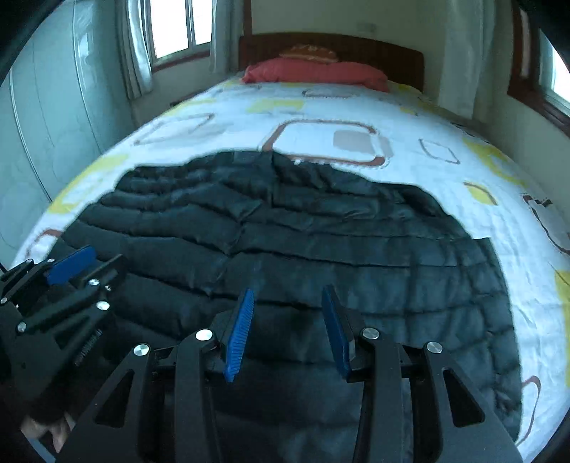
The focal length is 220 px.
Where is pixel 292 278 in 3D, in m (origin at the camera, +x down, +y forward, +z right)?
(0.034, 0.193, 0.003)

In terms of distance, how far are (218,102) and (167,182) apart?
2.103 ft

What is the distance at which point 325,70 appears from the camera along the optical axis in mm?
934

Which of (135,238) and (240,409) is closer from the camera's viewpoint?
(240,409)

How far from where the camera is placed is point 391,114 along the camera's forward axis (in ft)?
1.934

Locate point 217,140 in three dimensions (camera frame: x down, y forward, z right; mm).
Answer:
(-222, 430, -156)

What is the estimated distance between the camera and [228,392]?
12.8 centimetres

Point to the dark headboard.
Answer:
[356,46]

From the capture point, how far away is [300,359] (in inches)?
5.78

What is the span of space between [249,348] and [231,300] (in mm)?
44

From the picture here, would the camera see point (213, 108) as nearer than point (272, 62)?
Yes

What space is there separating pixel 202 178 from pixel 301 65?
114.3 cm

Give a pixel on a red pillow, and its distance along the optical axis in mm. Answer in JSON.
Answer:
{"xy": [314, 72], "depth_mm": 942}

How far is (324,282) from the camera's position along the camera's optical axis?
0.189 m

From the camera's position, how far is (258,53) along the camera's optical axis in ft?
3.891

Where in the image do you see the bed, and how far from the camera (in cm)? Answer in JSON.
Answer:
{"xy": [356, 118], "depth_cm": 52.4}

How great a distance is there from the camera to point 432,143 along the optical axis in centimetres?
44.0

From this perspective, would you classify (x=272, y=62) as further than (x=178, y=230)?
Yes

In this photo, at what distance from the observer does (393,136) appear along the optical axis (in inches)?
17.57

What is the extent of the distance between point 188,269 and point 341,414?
7.19 inches
